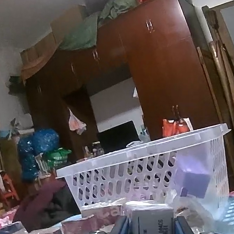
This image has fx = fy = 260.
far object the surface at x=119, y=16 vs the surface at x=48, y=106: the surface at x=48, y=106
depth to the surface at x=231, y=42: 2.56 metres
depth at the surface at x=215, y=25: 2.77 metres
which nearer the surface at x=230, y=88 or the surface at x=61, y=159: the surface at x=230, y=88
